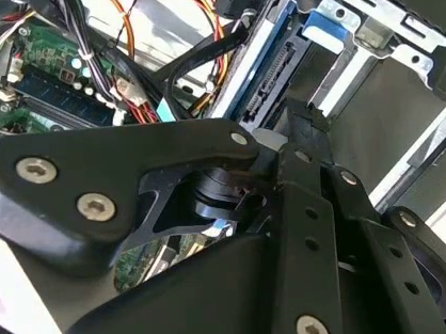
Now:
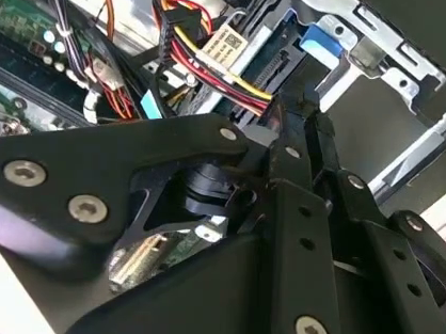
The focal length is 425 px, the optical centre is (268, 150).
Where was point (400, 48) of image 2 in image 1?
[405, 22]
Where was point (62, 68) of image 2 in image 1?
[91, 92]
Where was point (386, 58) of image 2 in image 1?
[395, 35]
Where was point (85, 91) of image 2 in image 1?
[113, 110]
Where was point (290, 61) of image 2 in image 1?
[296, 51]
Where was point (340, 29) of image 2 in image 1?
[341, 11]
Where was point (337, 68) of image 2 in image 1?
[344, 53]
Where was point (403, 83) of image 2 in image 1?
[416, 59]
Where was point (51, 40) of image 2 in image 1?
[78, 66]
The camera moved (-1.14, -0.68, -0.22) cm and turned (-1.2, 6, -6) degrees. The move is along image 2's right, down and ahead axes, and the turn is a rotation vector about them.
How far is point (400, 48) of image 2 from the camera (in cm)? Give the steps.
Same point in image 1: (405, 22)
Lens distortion: small
Without the rotation = (405, 22) rotated by (1.2, -6, 6) degrees = (371, 29)
Shift in x = 371 - 400 = -29 px
Pixels from centre = 371 - 268 = 103 px
Depth = (focal length × move right - pixels from centre × move ahead) / shift = (425 × (-1.14) - 103 × (-0.22)) / (-29) = (-484.5 - (-22.66)) / (-29) = -461.84 / (-29) = 15.9 cm
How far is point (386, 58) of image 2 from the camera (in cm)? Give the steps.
Same point in image 1: (395, 35)
Lens distortion: small
Without the rotation = (395, 35) rotated by (1.2, -6, 6) degrees = (360, 40)
Shift in x = 360 - 386 = -26 px
Pixels from centre = 360 - 268 = 92 px
Depth = (focal length × move right - pixels from centre × move ahead) / shift = (425 × (-1.14) - 92 × (-0.22)) / (-26) = (-484.5 - (-20.24)) / (-26) = -464.26 / (-26) = 17.9 cm
